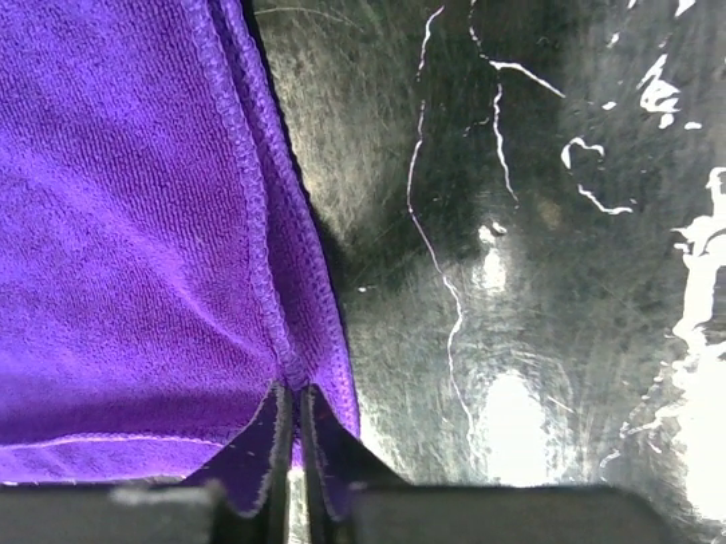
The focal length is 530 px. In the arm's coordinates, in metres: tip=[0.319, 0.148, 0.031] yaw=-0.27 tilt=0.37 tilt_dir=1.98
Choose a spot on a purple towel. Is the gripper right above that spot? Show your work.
Purple towel: pixel (99, 274)
Going straight down, the gripper lands at: (299, 386)
Error right in the picture ≈ -0.065 m
Error up in the picture ≈ 0.025 m
Picture right, in the arm's axes = (cos(yaw), sin(yaw)) = (cos(-0.27), sin(-0.27)) = (0.964, -0.267)
Picture up, in the arm's axes = (-sin(yaw), cos(yaw)) = (0.267, 0.964)
Move = error right × picture right + error up × picture up = -0.065 × (0.964, -0.267) + 0.025 × (0.267, 0.964) = (-0.056, 0.041) m
Target = tip + move = (0.319, 0.148) + (-0.056, 0.041) = (0.263, 0.189) m
Distance to move = √((-0.056)² + 0.041²) = 0.069 m
Lined up (within 0.02 m)? 0.069 ≥ 0.02, so no
